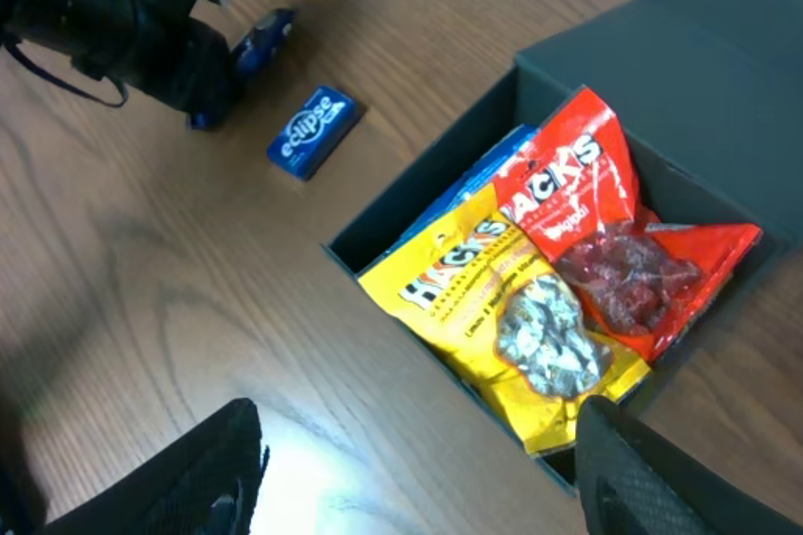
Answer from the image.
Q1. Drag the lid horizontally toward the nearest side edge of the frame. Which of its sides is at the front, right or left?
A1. Right.

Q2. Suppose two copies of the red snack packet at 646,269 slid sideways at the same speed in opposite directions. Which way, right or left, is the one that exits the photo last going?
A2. Left.

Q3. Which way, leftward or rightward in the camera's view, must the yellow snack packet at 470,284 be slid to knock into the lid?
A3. Rightward.

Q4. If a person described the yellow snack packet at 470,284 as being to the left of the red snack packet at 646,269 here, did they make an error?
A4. No.

